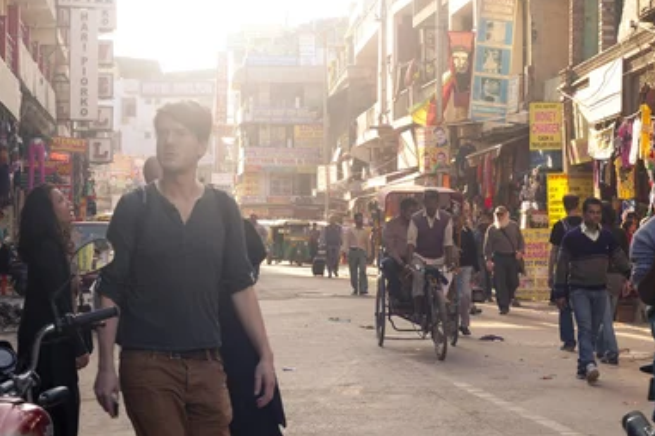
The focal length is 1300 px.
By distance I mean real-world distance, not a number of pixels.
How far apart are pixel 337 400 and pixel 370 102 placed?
59295 mm

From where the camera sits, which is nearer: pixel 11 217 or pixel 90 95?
pixel 11 217

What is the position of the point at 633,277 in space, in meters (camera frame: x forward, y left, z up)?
(6.55, -1.56, -0.30)

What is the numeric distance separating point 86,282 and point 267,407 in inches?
374

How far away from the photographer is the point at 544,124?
28.0 meters

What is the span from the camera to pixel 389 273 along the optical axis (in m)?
15.8

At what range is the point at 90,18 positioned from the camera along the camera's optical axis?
140ft

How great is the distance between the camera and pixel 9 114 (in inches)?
1167

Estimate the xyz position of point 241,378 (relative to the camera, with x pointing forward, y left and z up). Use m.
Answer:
(5.69, 0.37, -0.70)

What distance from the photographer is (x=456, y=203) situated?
91.1ft

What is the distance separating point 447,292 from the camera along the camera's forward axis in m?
15.7

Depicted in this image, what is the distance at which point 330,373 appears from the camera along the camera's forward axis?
13.0 meters

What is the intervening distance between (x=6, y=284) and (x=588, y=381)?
14955 mm

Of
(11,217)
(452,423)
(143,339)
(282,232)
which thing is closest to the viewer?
(143,339)

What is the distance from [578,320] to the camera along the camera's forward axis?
1267 cm

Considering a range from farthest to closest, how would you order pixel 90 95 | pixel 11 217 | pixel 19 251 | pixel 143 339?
1. pixel 90 95
2. pixel 11 217
3. pixel 19 251
4. pixel 143 339

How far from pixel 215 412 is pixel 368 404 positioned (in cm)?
605

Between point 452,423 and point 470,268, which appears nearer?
point 452,423

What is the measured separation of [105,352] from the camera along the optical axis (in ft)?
15.3

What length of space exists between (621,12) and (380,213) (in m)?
12.7

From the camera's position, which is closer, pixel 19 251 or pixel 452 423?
pixel 19 251

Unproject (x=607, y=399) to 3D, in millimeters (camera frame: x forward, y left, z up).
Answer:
(11001, -2392, -1549)

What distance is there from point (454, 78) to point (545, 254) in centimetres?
1082
